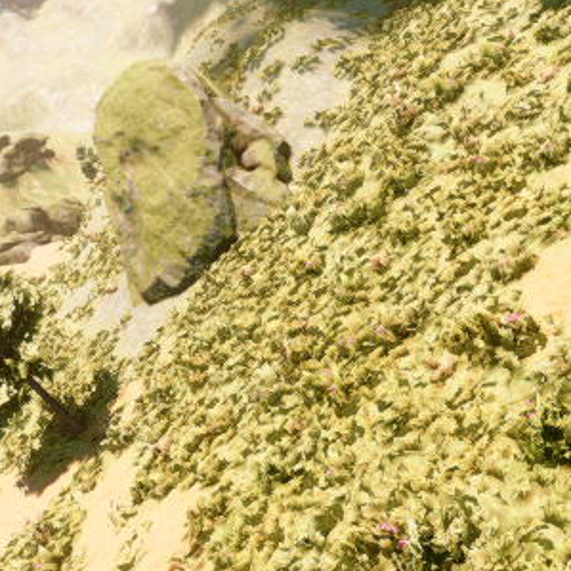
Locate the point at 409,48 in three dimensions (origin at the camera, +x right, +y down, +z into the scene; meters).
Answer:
(3.12, -5.61, 15.75)

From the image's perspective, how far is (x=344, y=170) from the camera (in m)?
12.4

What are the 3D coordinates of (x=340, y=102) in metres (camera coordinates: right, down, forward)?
(1.52, -4.52, 16.47)

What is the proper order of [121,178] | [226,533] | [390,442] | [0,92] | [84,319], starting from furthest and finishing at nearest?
[0,92], [84,319], [121,178], [226,533], [390,442]

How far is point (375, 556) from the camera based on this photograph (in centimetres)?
519

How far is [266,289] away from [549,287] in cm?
685

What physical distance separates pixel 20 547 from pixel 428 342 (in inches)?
377

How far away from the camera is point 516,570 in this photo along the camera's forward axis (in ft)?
13.3

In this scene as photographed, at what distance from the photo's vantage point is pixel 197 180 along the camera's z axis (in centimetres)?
1546

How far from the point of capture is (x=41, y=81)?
54237 mm

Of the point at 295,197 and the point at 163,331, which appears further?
the point at 163,331

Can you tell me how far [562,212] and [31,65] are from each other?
193ft

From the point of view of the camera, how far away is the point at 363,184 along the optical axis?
12227 mm

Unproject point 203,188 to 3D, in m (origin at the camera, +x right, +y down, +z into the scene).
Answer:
(-1.85, -2.18, 15.41)

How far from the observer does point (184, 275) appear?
51.6 feet

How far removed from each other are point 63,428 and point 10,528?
10.8ft

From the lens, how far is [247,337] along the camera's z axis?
38.5 ft

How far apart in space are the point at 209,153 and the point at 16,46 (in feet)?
175

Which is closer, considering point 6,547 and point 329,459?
point 329,459

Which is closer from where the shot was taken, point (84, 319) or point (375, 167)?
point (375, 167)

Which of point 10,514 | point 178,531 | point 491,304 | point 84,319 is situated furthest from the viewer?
point 84,319

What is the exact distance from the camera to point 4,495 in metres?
15.2

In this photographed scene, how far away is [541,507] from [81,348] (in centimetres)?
1650
